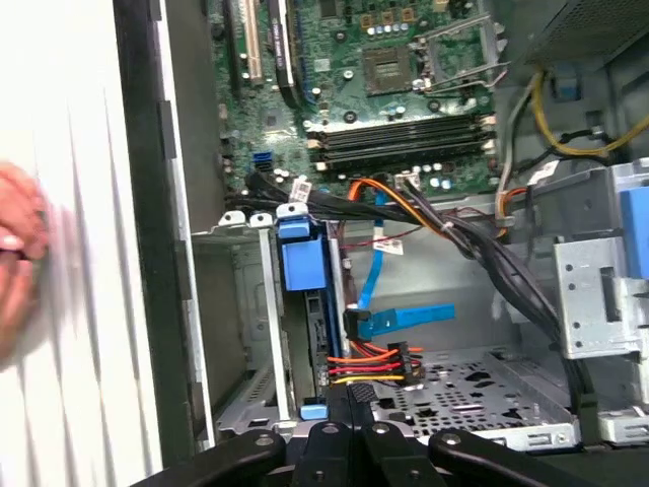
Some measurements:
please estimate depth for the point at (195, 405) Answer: Around 0.212 m
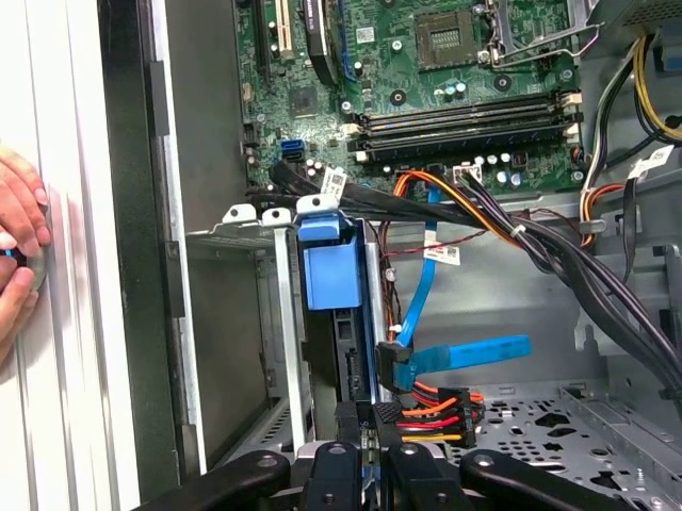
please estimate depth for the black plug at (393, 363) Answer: Around 0.135 m
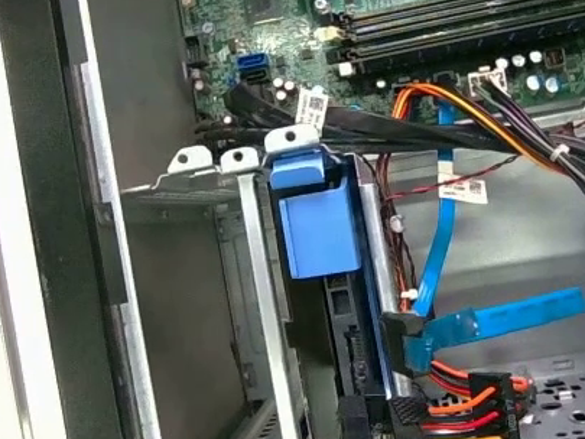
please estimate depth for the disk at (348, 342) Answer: Around 0.186 m
